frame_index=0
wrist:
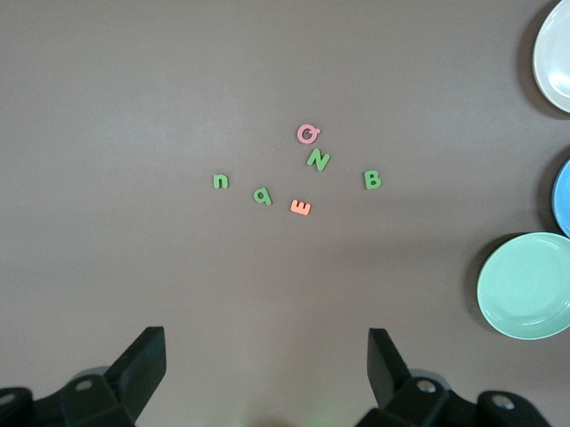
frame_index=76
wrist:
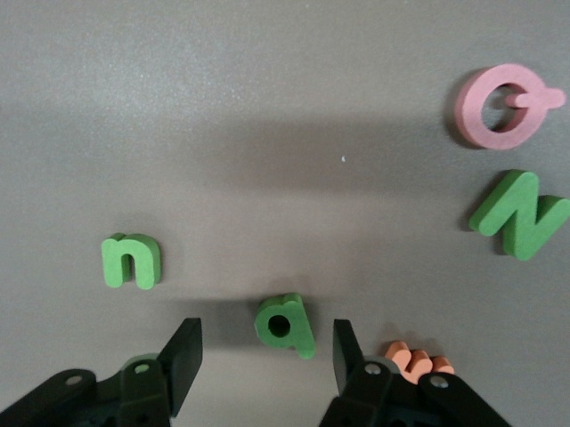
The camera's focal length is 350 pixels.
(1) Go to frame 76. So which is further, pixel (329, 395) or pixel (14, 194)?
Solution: Pixel (329, 395).
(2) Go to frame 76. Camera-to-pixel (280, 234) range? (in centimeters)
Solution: 15.8 cm.
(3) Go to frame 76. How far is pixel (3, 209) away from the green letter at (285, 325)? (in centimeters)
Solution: 14.0 cm.
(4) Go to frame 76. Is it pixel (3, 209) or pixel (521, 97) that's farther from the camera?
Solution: Pixel (3, 209).
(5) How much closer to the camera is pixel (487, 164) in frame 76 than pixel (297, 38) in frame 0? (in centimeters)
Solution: 42.0 cm.
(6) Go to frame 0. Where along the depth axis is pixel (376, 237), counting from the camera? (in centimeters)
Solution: 62.1 cm.
